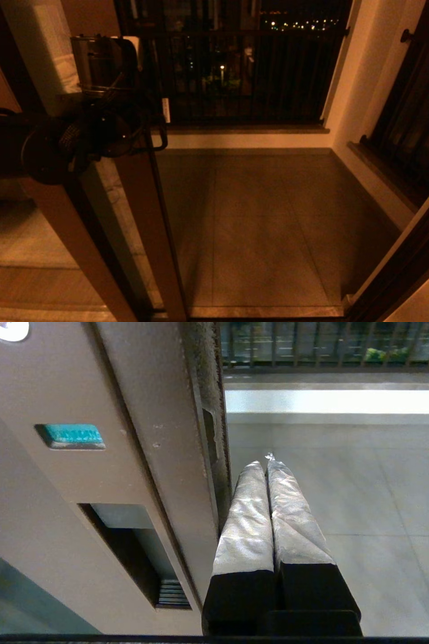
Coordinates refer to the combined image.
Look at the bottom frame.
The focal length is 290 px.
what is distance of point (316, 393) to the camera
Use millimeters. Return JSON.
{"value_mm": 1600}
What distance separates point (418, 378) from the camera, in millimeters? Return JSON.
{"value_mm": 1483}
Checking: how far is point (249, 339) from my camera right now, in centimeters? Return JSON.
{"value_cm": 160.6}
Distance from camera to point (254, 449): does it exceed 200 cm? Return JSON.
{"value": false}
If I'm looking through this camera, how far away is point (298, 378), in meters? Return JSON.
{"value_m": 1.566}
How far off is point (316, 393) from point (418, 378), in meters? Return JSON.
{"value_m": 0.545}
